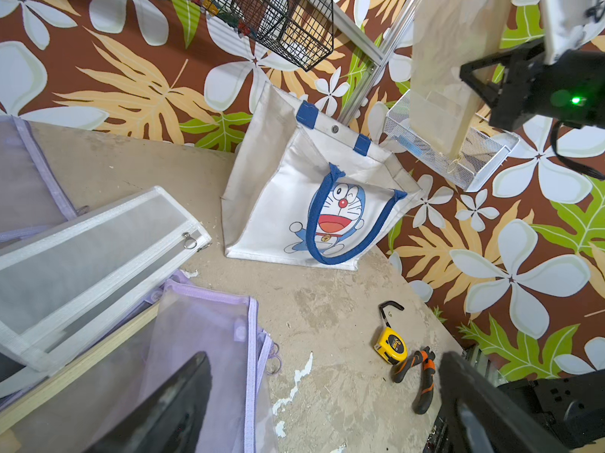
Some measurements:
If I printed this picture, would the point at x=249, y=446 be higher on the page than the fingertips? No
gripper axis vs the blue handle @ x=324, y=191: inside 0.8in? No
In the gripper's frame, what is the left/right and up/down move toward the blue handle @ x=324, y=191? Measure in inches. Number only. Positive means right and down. -0.1, 1.4
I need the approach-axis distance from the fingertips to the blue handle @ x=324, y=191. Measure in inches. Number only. 11.0
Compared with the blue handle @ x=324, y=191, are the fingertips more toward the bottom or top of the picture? Bottom
